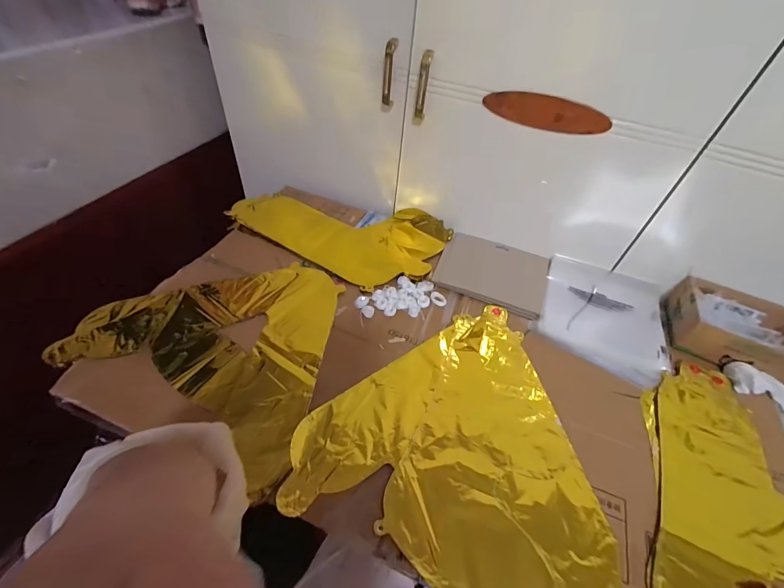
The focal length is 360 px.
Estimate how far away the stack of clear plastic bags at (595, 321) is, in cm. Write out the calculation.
Edges: (536, 326), (669, 365)
Actual size ≈ 24.8 cm
Size in the image = √((669 − 536)² + (365 − 326)²) = 139 px
Distance from the camera = focal length × actual size ÷ size in the image = 360 × 24.8 ÷ 139 = 64.2 cm
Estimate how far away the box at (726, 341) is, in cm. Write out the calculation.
Edges: (659, 305), (783, 348)
Actual size ≈ 22.6 cm
Size in the image = √((783 − 659)² + (348 − 305)²) = 131 px
Distance from the camera = focal length × actual size ÷ size in the image = 360 × 22.6 ÷ 131 = 62.1 cm
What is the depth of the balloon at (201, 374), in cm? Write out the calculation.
Edges: (77, 325), (290, 467)
Actual size ≈ 39.4 cm
Size in the image = √((290 − 77)² + (467 − 325)²) = 256 px
Distance from the camera = focal length × actual size ÷ size in the image = 360 × 39.4 ÷ 256 = 55.4 cm
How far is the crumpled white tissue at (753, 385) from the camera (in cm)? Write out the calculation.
Edges: (723, 368), (783, 397)
Actual size ≈ 10.8 cm
Size in the image = √((783 − 723)² + (397 − 368)²) = 67 px
Distance from the camera = focal length × actual size ÷ size in the image = 360 × 10.8 ÷ 67 = 58.0 cm
